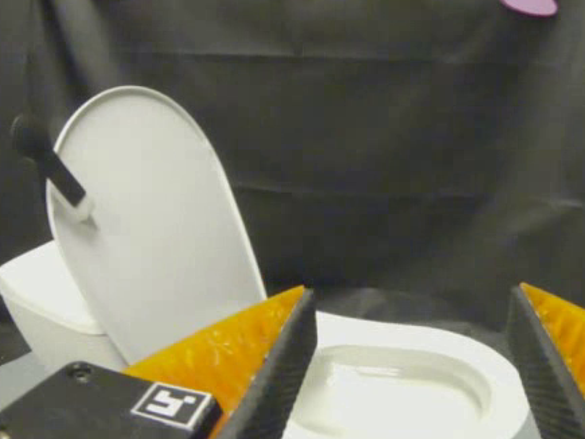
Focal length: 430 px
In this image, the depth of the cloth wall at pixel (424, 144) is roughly 40.4 inches.
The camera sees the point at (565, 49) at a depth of 30.7 inches.
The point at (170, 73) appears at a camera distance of 46.2 inches.
